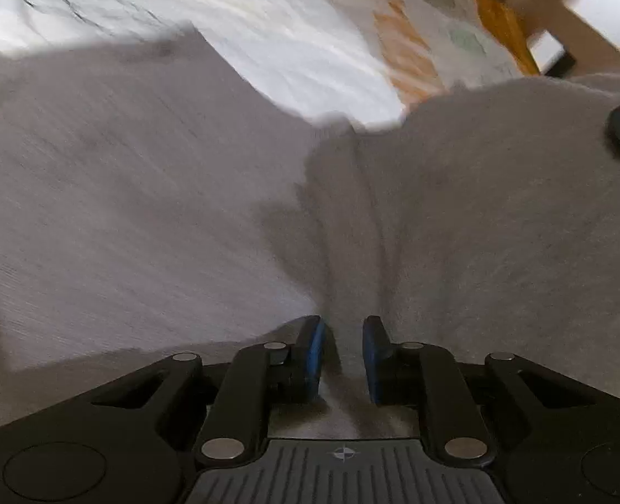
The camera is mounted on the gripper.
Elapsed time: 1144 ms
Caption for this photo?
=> A black two-fingered gripper is poised over rumpled grey-brown fabric.
Looking at this photo, what's the depth of the point located at <127, 207>?
=> The point located at <127, 207> sits about 139 millimeters away.
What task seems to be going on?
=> The gripper seems to be handling or about to grasp a piece of cloth.
Estimate depth: the surface at <565, 32>.
=> I'd estimate 842 millimeters.
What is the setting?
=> It looks like an indoor spot where plain fabric lies on a white patterned cloth, possibly a bed.
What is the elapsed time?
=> 1144 ms
